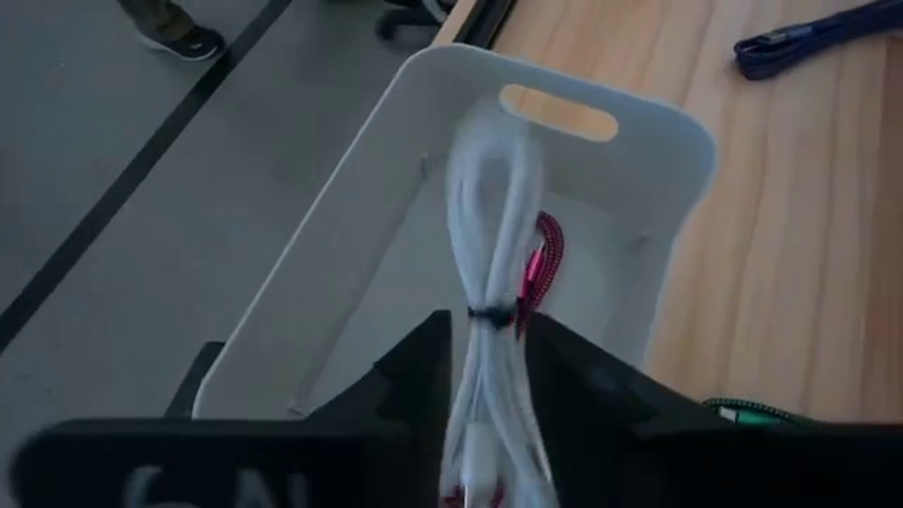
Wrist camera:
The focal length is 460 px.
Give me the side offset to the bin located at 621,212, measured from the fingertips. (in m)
Best guess: 0.082 m to the right.

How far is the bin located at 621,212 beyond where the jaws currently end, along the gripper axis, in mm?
Approximately 152 mm.

